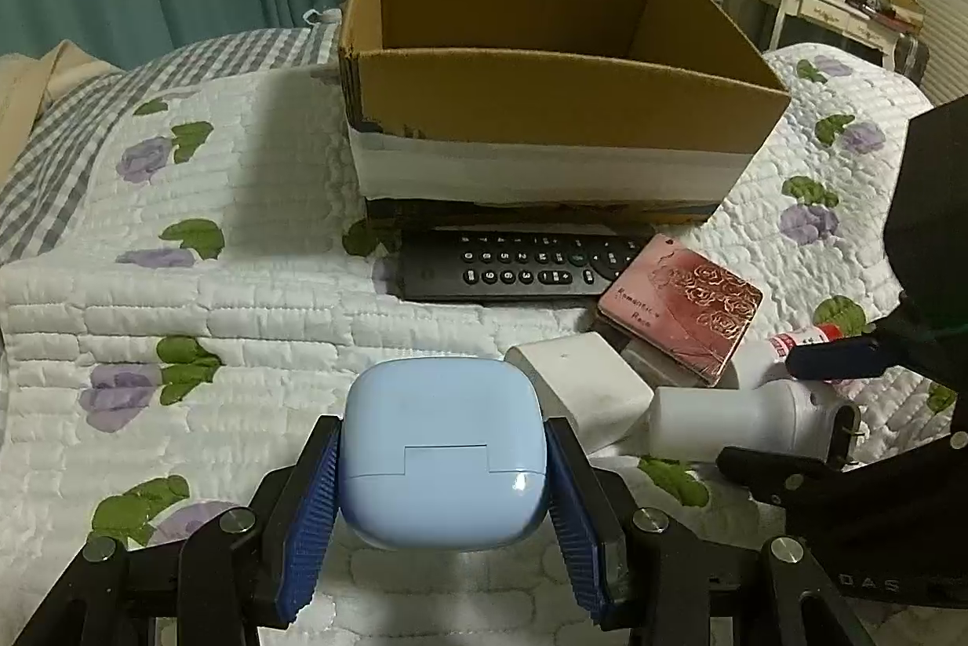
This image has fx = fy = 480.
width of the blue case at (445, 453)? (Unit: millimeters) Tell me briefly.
Best guess: 44 mm.
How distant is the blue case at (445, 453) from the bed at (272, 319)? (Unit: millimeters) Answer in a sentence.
I get 126 mm.
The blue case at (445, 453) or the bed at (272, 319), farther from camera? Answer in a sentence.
I'd go with the bed.
